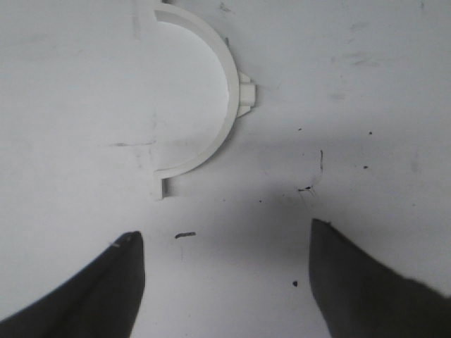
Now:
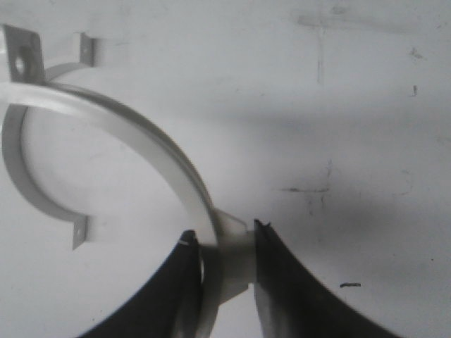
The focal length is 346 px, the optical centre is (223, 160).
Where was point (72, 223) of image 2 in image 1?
out of view
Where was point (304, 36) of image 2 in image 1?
out of view
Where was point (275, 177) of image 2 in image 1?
[101, 132]
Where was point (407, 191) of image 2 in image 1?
[230, 138]
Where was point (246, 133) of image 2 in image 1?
[68, 90]
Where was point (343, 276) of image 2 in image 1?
[177, 226]
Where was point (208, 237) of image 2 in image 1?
moved
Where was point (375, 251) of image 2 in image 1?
[206, 198]
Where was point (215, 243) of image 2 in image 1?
moved
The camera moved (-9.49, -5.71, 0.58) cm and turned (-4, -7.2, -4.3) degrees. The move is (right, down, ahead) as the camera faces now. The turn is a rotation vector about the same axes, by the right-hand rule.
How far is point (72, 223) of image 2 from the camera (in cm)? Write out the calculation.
In image 1: out of view, so can't triangulate
Estimated depth ~ 25.0 cm
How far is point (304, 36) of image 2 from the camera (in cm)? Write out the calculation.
In image 1: out of view, so can't triangulate
Estimated depth ~ 25.4 cm
